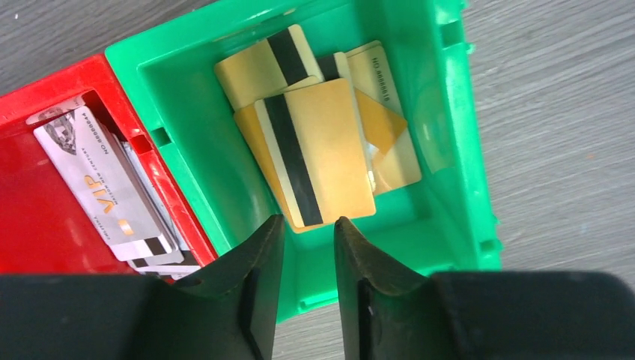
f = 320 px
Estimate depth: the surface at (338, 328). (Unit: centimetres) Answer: 27.1cm
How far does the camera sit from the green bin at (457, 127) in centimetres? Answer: 11.9cm
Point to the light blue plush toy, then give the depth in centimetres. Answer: Not visible
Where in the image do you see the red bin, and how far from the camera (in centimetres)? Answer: (41, 232), 18.3cm
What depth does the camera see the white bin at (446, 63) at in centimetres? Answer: White bin not found
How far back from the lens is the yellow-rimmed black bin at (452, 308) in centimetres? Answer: Can't see any yellow-rimmed black bin
